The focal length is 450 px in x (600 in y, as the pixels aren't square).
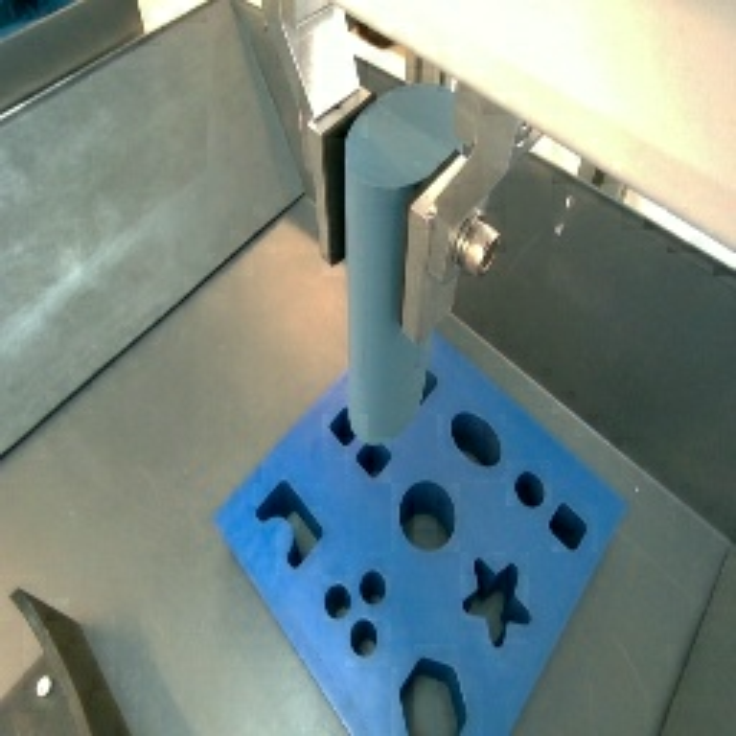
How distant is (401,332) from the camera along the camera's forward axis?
0.149 m

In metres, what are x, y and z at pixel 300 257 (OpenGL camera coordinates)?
(-0.073, 0.102, -0.551)

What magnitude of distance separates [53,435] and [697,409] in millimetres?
589

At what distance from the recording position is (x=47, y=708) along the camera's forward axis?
341mm

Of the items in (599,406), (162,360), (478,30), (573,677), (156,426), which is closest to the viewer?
(478,30)

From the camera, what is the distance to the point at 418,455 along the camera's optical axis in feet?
1.207

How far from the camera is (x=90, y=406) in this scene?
468 mm

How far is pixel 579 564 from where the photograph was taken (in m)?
0.322

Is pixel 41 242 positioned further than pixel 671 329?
Yes

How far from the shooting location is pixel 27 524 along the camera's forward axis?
412 millimetres

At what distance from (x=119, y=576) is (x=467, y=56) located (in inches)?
16.73

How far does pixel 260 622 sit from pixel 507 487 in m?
0.215

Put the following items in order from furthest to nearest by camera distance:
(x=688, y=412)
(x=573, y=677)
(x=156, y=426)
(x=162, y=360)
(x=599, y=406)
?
1. (x=162, y=360)
2. (x=156, y=426)
3. (x=599, y=406)
4. (x=688, y=412)
5. (x=573, y=677)

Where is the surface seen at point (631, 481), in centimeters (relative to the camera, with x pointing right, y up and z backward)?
(24.4, -7.7, -40.0)

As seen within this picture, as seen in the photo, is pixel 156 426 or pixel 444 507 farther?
pixel 156 426

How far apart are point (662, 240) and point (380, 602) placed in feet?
0.947

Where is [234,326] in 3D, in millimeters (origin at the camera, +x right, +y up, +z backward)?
(-142, 35, -507)

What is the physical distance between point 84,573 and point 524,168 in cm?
46.7

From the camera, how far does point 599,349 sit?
0.394 m

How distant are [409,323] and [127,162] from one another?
0.480m

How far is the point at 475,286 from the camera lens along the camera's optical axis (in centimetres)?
46.6

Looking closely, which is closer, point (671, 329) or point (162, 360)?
point (671, 329)

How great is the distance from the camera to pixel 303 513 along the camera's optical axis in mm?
369
